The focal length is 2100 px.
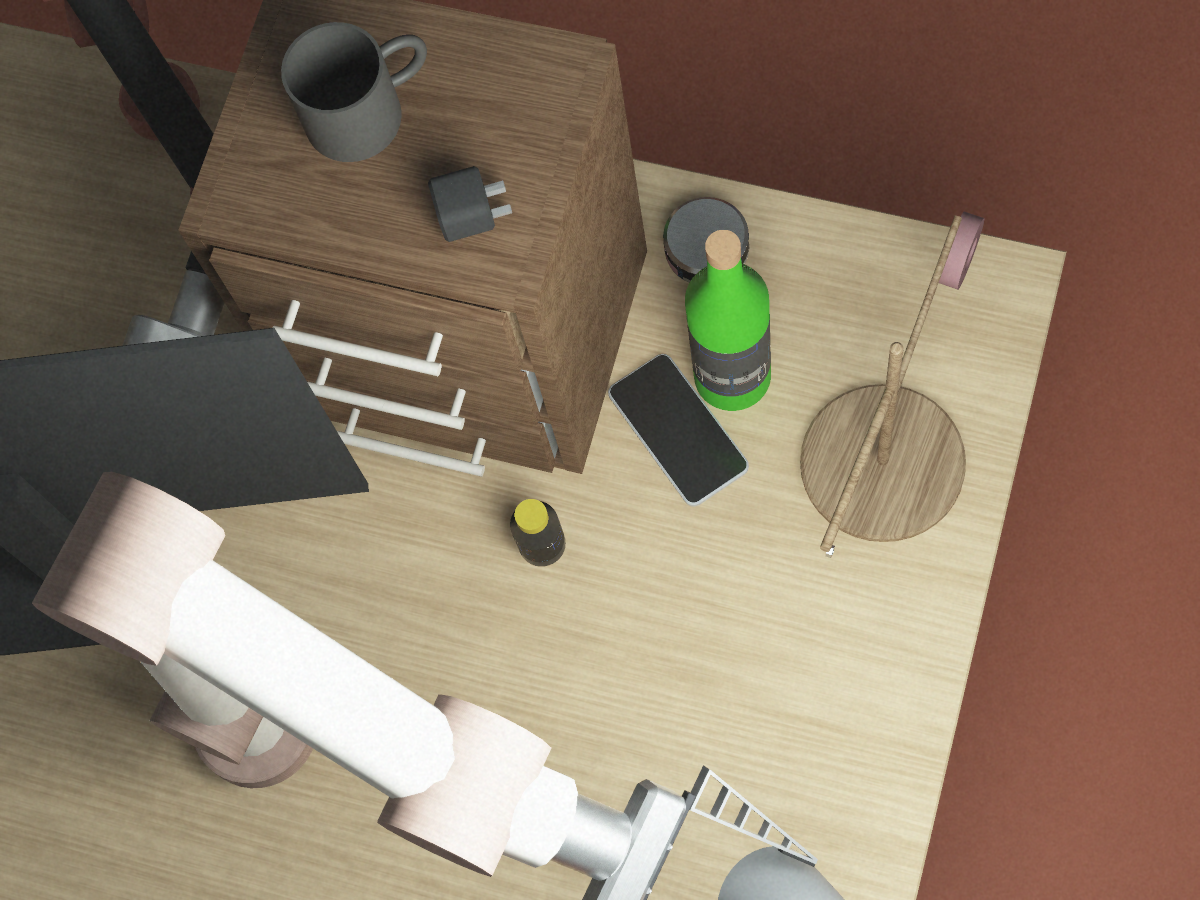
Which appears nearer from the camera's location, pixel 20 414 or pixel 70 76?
pixel 20 414

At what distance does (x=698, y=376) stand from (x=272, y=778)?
550 mm

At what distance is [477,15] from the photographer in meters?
1.755

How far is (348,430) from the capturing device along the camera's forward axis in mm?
1998

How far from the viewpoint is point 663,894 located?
1904mm

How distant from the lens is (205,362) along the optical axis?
160.8 centimetres

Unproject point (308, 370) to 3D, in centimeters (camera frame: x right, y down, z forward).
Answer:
(-26.8, -7.3, 193.2)

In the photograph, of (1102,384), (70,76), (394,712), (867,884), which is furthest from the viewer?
(1102,384)

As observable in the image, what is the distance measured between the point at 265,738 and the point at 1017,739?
1.199 meters

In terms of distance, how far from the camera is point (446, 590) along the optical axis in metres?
2.017

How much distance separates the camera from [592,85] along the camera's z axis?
1.723 meters

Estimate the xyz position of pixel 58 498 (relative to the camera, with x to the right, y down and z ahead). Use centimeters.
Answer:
(-48.1, 4.3, 186.6)

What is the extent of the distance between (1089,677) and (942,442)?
2.883 feet

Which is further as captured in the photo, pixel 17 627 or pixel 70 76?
pixel 70 76

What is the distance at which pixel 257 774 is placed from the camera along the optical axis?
1938 millimetres

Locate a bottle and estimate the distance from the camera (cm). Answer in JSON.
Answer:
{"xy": [537, 532], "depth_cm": 194.2}

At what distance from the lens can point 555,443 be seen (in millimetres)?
2021

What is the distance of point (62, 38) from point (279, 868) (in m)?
0.932
